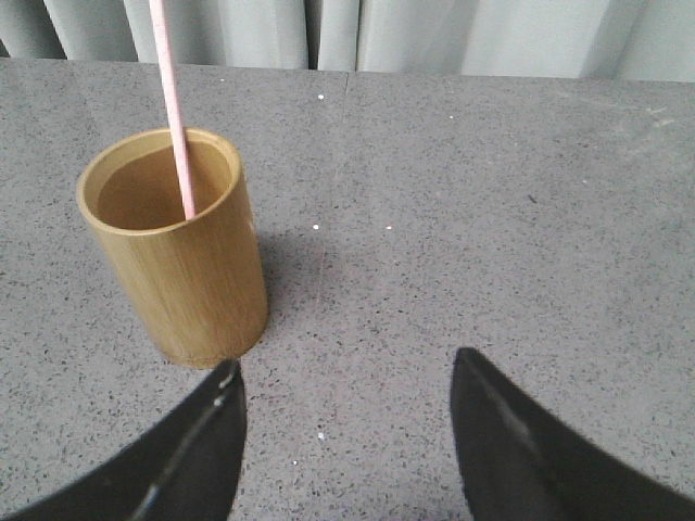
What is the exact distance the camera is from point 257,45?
0.571m

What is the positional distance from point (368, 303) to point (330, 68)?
12.32 inches

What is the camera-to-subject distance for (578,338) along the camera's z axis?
0.354 metres

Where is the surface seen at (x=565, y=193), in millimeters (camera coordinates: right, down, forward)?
(184, -45, 448)

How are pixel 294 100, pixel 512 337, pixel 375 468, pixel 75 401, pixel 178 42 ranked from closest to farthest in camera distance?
pixel 375 468 → pixel 75 401 → pixel 512 337 → pixel 294 100 → pixel 178 42

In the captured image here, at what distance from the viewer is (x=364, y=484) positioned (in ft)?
0.960

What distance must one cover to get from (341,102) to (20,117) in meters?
0.312

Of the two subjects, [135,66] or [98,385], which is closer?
[98,385]

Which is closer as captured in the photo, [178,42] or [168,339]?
[168,339]

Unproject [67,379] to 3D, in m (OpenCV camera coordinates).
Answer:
(-0.171, 0.081, 0.335)

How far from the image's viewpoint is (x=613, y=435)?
0.311 meters

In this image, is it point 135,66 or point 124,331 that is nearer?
point 124,331

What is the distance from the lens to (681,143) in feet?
1.616

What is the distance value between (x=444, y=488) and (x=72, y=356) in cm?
24.3

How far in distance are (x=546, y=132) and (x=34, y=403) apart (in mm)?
463

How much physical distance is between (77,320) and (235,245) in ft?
0.516

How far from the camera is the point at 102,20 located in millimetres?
588

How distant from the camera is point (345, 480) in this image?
11.57 inches

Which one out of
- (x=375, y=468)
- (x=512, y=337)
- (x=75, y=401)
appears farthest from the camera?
(x=512, y=337)

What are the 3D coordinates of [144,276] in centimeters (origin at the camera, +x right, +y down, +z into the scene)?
(-9.8, 1.4, 26.4)

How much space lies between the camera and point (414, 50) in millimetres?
567

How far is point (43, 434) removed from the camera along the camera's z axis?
31.1 cm

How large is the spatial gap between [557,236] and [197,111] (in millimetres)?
352
